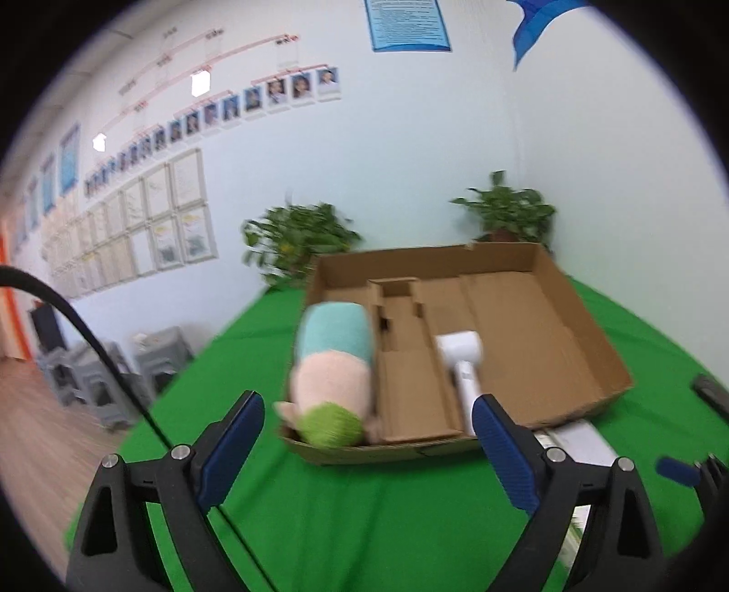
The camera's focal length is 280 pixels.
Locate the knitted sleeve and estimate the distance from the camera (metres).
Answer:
I don't see the knitted sleeve anywhere in the frame.
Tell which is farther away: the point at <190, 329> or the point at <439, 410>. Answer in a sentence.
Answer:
It would be the point at <190, 329>.
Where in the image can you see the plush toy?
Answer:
<335, 364>
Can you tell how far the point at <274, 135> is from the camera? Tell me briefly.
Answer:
Looks like 1.105 m.
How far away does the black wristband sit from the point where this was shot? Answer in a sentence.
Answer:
I can't find the black wristband in this picture.
